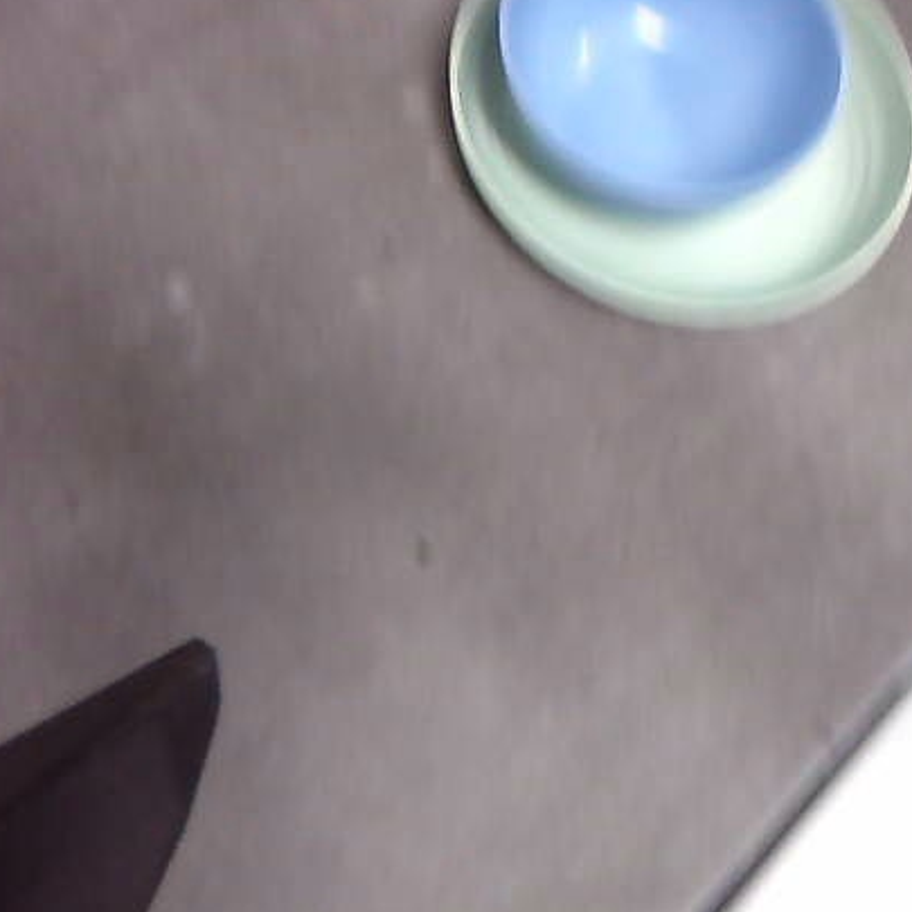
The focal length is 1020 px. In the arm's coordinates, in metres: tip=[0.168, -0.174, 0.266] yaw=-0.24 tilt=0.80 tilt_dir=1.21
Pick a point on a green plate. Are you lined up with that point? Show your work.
Green plate: at (755, 260)
Spot straight below the gripper: (523, 814)
Error right in the picture ≈ 0.093 m
Error up in the picture ≈ 0.217 m
Picture right, in the arm's axes = (cos(yaw), sin(yaw)) = (cos(-0.24), sin(-0.24)) = (0.971, -0.238)
Picture up, in the arm's axes = (-sin(yaw), cos(yaw)) = (0.238, 0.971)
Move = error right × picture right + error up × picture up = 0.093 × (0.971, -0.238) + 0.217 × (0.238, 0.971) = (0.142, 0.189) m
New position = tip + move = (0.168, -0.174) + (0.142, 0.189) = (0.310, 0.015) m
Length of the move = √(0.142² + 0.189²) = 0.236 m
Lined up (within 0.02 m)? 0.236 ≥ 0.02, so no
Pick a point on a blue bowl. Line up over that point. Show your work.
Blue bowl: at (669, 39)
Spot straight below the gripper: (523, 814)
Error right in the picture ≈ 0.057 m
Error up in the picture ≈ 0.319 m
Picture right, in the arm's axes = (cos(yaw), sin(yaw)) = (cos(-0.24), sin(-0.24)) = (0.971, -0.238)
Picture up, in the arm's axes = (-sin(yaw), cos(yaw)) = (0.238, 0.971)
Move = error right × picture right + error up × picture up = 0.057 × (0.971, -0.238) + 0.319 × (0.238, 0.971) = (0.131, 0.296) m
New position = tip + move = (0.168, -0.174) + (0.131, 0.296) = (0.299, 0.122) m
Length of the move = √(0.131² + 0.296²) = 0.324 m
Lined up to begin with (within 0.02 m)? 0.324 ≥ 0.02, so no
